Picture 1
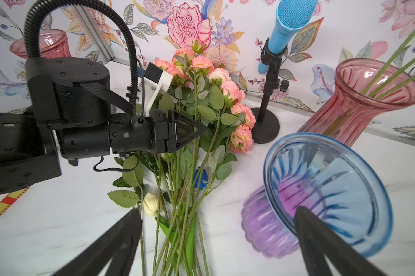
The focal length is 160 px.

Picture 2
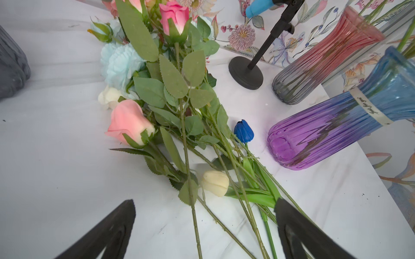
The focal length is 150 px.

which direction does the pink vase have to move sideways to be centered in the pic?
left
